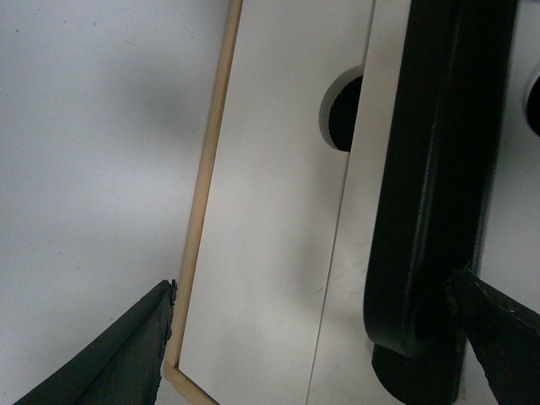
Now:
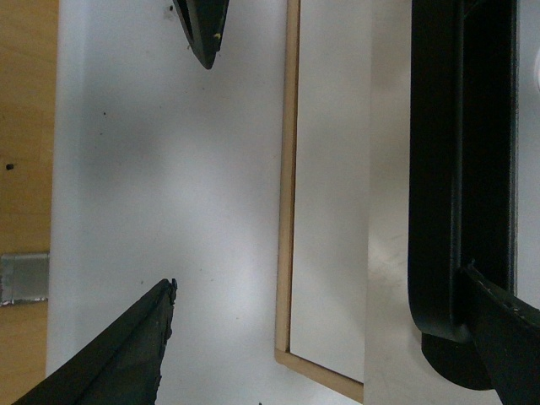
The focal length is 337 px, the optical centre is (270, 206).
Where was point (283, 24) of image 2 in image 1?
out of view
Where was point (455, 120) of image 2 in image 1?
moved
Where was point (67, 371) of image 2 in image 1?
on the gripper
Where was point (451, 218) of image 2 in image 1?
moved
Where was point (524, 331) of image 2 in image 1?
on the gripper
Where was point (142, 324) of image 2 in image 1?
on the gripper
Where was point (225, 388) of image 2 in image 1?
out of view
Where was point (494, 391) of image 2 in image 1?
on the gripper
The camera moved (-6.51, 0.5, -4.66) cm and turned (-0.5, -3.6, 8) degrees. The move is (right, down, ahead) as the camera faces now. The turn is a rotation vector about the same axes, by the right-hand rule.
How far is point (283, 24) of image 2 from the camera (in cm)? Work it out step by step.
Same point in image 1: out of view, so can't triangulate
Depth: about 28.5 cm
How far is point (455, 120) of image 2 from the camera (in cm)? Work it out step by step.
Same point in image 1: it moved, so can't triangulate
Depth: about 8.9 cm
